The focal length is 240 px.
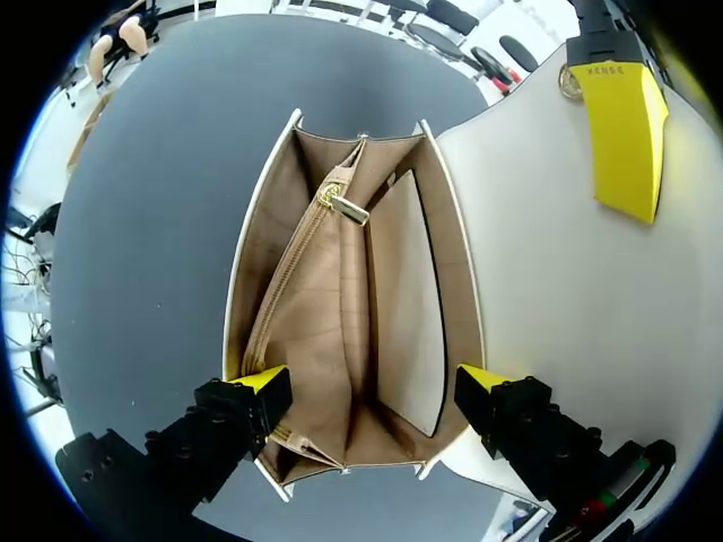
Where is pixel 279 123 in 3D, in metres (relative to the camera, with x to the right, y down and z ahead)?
(-0.100, -0.165, 0.197)

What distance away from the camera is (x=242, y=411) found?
0.06 metres

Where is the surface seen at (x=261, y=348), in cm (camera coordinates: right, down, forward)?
(-5.0, 3.0, 9.5)

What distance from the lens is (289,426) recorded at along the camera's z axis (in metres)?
0.10

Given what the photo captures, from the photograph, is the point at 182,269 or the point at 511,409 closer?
the point at 511,409

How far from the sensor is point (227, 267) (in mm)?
168

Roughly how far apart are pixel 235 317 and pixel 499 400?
10.9cm

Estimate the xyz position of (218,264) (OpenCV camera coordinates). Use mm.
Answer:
(-127, -13, 165)

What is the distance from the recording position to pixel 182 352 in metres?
0.14

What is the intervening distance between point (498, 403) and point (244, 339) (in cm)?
10.7

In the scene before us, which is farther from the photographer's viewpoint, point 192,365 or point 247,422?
point 192,365

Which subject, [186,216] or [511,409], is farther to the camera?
[186,216]

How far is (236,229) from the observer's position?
6.83 inches

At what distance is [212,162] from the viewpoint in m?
0.17

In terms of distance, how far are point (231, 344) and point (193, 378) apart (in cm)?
11.7

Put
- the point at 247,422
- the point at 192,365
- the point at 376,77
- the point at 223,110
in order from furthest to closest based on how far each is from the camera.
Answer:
the point at 376,77, the point at 223,110, the point at 192,365, the point at 247,422

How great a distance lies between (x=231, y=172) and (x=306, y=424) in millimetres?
210

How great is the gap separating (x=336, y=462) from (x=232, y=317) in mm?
85

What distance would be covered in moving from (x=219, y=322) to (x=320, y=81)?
0.983 feet

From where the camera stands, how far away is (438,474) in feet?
0.76

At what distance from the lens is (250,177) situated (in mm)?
181

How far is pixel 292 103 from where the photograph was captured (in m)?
0.20

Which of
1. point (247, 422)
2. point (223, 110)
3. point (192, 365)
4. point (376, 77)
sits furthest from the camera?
point (376, 77)
